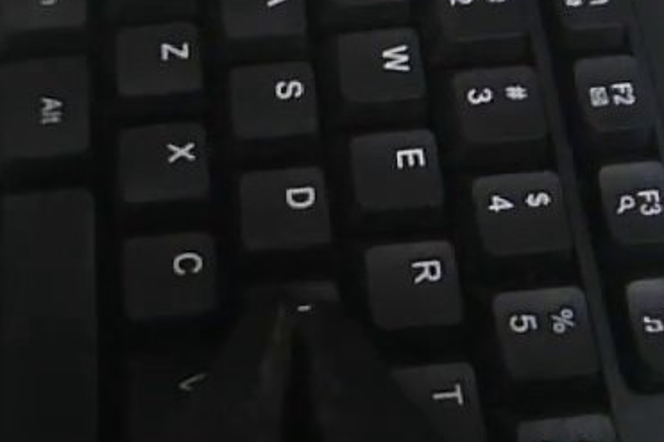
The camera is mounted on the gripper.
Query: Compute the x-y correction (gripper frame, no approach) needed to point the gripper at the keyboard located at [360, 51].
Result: It's 12 millimeters right and 39 millimeters up in the gripper's frame.
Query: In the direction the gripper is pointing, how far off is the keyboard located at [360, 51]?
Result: Around 48 millimeters forward.
